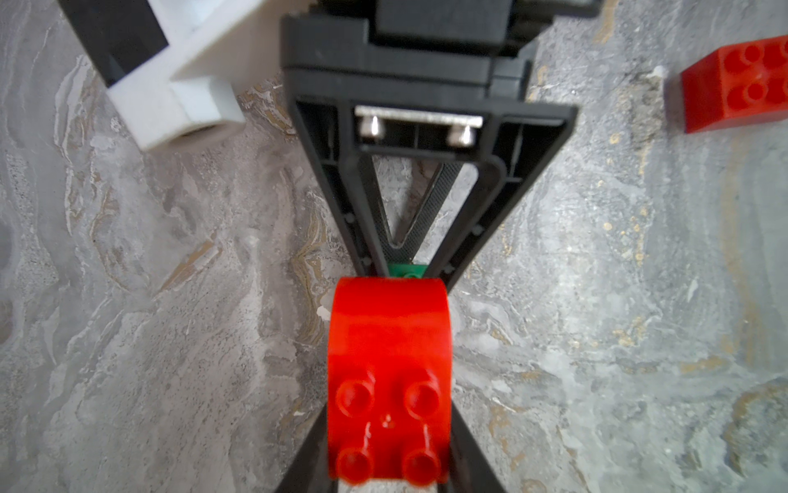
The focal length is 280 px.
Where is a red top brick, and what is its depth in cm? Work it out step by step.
Pixel: (387, 363)
Endpoints: (328, 381), (451, 382)
Apparent span = sqrt((451 - 328)^2 + (382 - 381)^2) = 123 px
Actual span: about 3.1 cm
Depth = focal length * actual span / apparent span = 280 * 3.1 / 123 = 7.1 cm
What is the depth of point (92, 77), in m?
0.181
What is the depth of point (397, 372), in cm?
7.0
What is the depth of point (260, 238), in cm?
17.2
